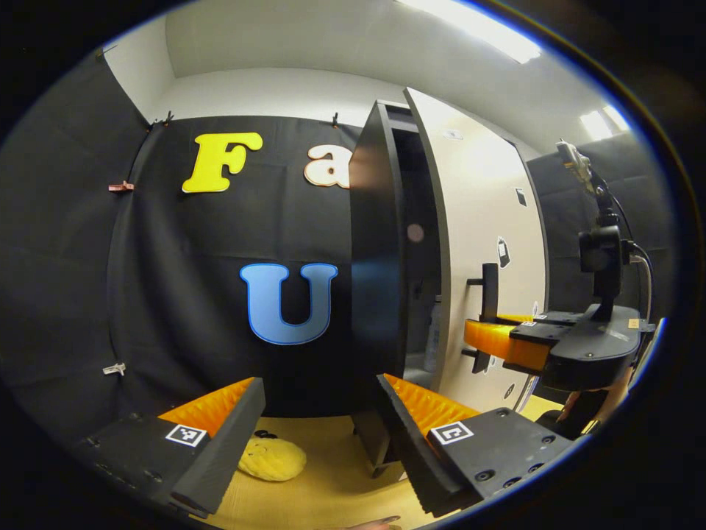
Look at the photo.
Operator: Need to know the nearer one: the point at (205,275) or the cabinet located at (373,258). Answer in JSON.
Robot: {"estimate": "cabinet located at (373,258)"}
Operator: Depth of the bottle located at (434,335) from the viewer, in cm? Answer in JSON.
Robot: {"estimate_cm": 49.5}
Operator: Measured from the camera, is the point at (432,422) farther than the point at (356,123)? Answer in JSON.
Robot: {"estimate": false}
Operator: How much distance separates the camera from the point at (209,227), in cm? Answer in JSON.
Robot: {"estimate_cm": 65.5}
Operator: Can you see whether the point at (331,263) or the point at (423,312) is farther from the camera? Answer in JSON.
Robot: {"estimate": "point at (331,263)"}
